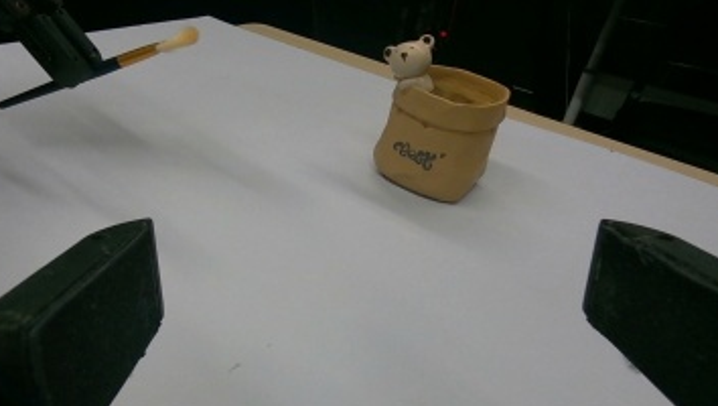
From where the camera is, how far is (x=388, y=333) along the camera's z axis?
0.734 feet

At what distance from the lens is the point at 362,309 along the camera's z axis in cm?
23.5

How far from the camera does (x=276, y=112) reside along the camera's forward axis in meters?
0.423

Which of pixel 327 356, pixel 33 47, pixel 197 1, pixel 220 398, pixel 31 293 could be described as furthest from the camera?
pixel 197 1

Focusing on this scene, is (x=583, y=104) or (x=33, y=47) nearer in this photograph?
(x=33, y=47)

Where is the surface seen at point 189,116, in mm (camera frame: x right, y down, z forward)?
(-156, -79, 397)

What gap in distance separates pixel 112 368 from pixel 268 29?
0.741 metres

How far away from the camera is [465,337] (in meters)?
0.227

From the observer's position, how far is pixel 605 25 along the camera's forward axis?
1432mm

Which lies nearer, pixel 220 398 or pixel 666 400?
pixel 220 398

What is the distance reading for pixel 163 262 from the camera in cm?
24.5

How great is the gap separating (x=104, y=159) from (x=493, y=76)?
2.008 meters

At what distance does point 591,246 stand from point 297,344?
8.24 inches

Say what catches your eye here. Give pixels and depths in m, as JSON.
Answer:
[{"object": "pot", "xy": [439, 132], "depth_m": 0.295}, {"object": "brush", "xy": [122, 57], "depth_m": 0.259}]

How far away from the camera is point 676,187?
14.99 inches

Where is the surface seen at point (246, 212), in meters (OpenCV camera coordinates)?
(-0.076, 0.006, 0.292)

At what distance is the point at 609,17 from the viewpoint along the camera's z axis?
55.76 inches

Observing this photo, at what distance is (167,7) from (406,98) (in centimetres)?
118.2
